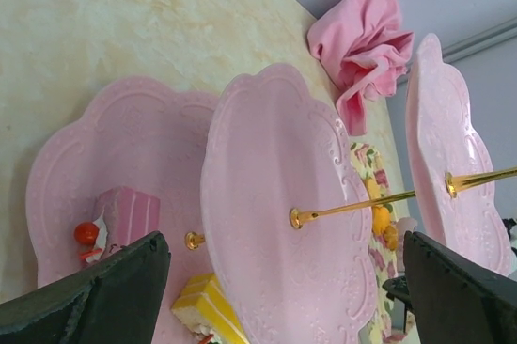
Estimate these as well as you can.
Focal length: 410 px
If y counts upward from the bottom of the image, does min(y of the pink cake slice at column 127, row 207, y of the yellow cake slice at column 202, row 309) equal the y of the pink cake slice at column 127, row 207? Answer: No
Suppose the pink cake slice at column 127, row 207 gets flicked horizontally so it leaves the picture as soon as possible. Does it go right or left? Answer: Left
